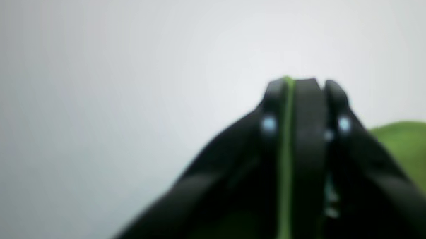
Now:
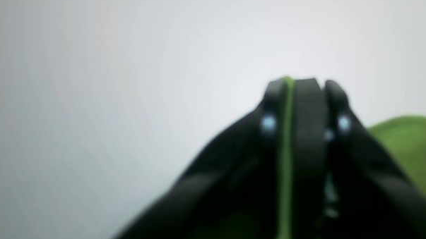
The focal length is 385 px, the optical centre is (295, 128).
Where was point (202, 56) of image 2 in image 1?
[196, 46]
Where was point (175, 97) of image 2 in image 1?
[166, 91]
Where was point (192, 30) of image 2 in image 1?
[186, 17]
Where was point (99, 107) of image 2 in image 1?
[82, 101]
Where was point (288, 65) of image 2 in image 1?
[291, 58]
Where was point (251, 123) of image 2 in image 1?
on the gripper
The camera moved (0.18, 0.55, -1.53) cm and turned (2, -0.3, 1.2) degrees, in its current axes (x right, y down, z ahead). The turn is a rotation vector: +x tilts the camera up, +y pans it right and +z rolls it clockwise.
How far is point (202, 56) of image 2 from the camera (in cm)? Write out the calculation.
Same point in image 1: (196, 46)
Lens distortion: small
Corrected for the turn = (196, 46) rotated by (-2, 0.3, -1.2) degrees = (197, 62)
Parallax in y = 62 - 56 = 6 px, too small to triangulate
Estimated depth ≈ 18.5 cm
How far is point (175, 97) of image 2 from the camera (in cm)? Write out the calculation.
Same point in image 1: (166, 91)
Lens distortion: small
Corrected for the turn = (166, 91) rotated by (-2, 0.3, -1.2) degrees = (168, 107)
Parallax in y = 107 - 97 = 10 px
Pixels from centre = 107 - 128 = -21 px
Depth = (focal length · move down - pixels from centre · move ahead) / parallax = (385 · 0.55 - (-21) · (-1.53)) / 10 = (211.75 - 32.13) / 10 = 179.62 / 10 = 18.0 cm
